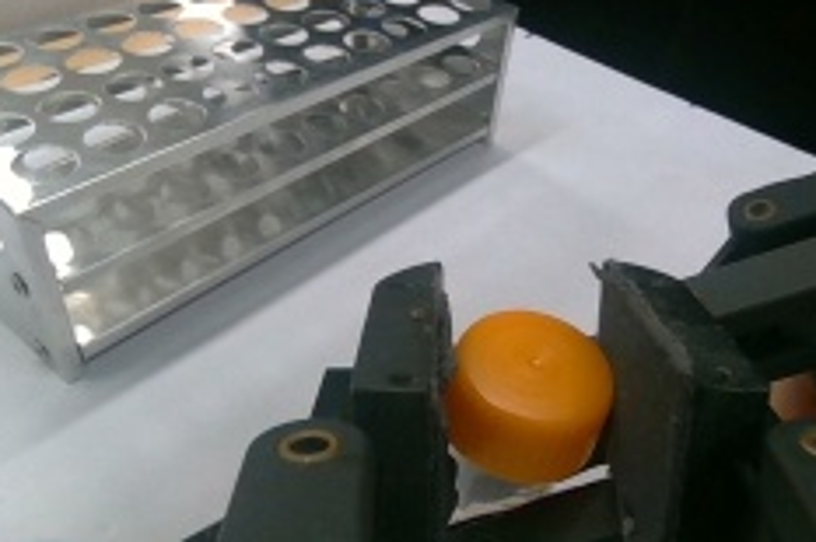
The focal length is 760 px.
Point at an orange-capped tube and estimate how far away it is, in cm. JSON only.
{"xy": [530, 393], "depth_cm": 8.9}
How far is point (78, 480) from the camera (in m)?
0.23
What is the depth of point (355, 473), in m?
0.07
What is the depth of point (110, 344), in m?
0.27
